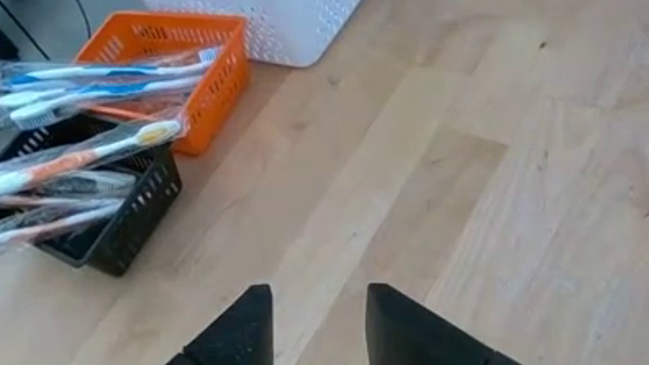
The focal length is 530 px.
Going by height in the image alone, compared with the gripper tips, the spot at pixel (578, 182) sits higher.
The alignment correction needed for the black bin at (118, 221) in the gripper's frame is 11 cm to the left and 7 cm down.
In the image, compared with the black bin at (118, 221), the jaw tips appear lower.
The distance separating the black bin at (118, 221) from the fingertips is 27 cm.
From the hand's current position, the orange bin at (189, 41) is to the left.
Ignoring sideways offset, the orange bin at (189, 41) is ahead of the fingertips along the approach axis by 39 cm.
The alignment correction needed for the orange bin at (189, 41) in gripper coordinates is 8 cm to the left and 4 cm up.
